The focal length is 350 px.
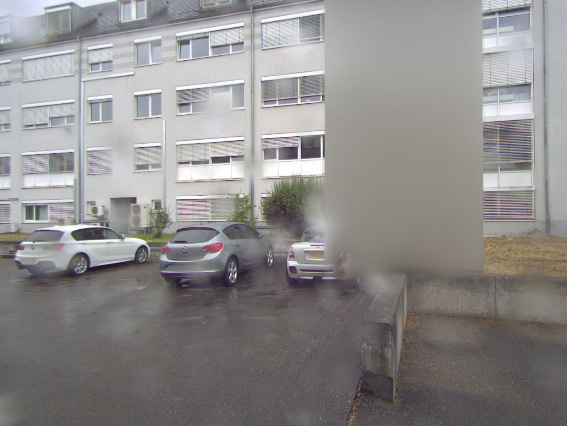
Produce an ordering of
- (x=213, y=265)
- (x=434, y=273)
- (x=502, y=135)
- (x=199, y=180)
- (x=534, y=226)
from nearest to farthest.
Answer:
(x=434, y=273) → (x=213, y=265) → (x=534, y=226) → (x=502, y=135) → (x=199, y=180)

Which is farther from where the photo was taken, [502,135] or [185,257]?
[502,135]

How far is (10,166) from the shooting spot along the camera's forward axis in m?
23.6

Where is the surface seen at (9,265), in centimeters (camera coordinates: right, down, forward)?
(-941, 174, 1209)

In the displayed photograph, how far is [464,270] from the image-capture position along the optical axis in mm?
5541

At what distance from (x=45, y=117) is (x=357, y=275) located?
2409 cm

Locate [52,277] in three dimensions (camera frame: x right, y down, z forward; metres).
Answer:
(-6.34, 1.71, 9.65)

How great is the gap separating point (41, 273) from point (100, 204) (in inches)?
448

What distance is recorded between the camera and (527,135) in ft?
51.4

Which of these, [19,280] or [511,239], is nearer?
[19,280]

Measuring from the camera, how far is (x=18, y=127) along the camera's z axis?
77.0 feet

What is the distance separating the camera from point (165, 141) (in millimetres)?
20502

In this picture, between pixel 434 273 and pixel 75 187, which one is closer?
pixel 434 273

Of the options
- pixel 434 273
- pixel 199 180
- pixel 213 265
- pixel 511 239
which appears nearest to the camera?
pixel 434 273

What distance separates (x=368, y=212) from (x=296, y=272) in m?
10.5

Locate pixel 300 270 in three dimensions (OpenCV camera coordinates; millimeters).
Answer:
(397, 1260, 7942)

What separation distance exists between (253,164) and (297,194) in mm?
6295

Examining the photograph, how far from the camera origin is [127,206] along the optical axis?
912 inches

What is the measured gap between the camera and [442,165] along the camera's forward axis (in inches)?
654

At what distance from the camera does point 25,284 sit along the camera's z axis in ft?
31.9

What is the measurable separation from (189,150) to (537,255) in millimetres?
17307

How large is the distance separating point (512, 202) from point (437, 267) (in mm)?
12533

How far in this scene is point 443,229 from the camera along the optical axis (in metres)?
16.6
